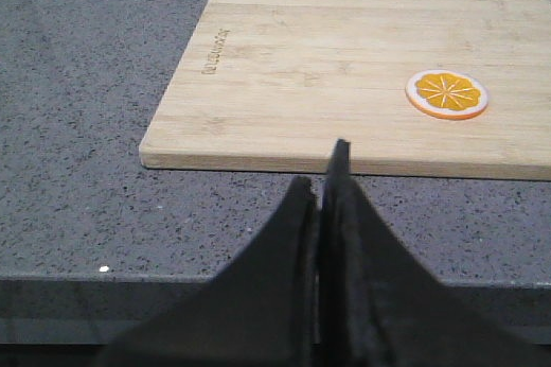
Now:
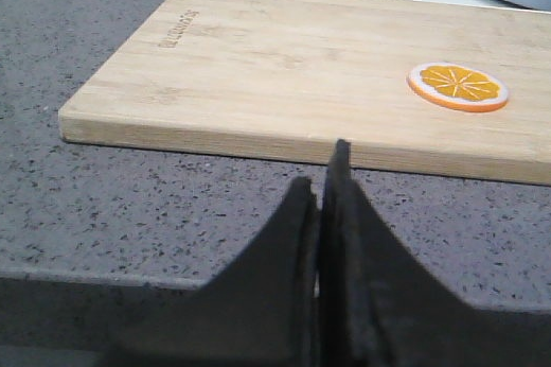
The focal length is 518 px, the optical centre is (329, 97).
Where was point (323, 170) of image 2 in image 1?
hidden
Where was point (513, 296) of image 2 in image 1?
[476, 276]
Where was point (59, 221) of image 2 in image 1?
[155, 236]
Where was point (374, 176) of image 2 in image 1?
[378, 181]
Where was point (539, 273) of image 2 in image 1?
[497, 256]
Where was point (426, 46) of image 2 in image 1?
[423, 49]
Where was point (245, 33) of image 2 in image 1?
[270, 51]
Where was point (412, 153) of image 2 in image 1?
[407, 163]
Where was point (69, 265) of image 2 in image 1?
[169, 271]
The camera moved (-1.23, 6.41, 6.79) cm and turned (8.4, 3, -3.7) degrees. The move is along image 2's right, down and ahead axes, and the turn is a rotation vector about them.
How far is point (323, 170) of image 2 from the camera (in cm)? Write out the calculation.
Same point in image 1: hidden, so can't triangulate
Depth by eye ≈ 25.7 cm
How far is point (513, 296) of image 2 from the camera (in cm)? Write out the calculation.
Same point in image 1: (476, 276)
Lens distortion: small
Without the rotation = (476, 276) rotated by (-8.4, -3, 3.7) degrees = (441, 372)
Shift in y = 372 - 296 = 76 px
Pixels from centre = 372 - 97 = 275 px
Depth = (focal length × move down - pixels from centre × move ahead) / shift = (518 × 6.41 - 275 × 6.79) / 76 = (3320.38 - 1867.25) / 76 = 1453.13 / 76 = 19.1 cm
